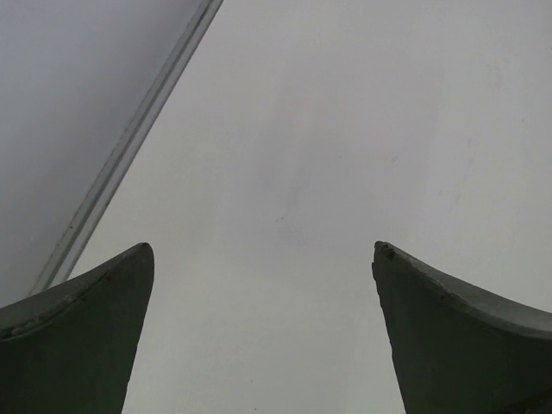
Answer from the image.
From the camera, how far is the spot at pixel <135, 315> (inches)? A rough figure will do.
5 inches
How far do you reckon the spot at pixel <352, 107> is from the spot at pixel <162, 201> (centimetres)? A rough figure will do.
20 centimetres
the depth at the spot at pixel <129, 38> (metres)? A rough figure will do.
0.40 metres
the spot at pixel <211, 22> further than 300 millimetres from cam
Yes
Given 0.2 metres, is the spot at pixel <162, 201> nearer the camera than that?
No
